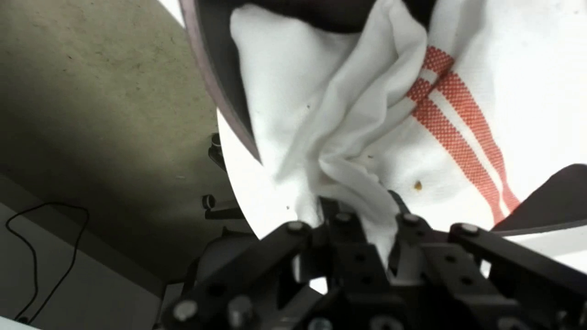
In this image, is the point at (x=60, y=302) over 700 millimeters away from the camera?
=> yes
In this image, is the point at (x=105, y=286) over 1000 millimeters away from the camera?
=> yes
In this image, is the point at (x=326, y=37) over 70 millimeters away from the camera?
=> yes
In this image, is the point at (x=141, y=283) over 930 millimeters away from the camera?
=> yes
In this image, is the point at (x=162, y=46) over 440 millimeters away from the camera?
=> yes
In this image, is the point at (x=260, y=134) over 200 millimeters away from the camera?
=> no
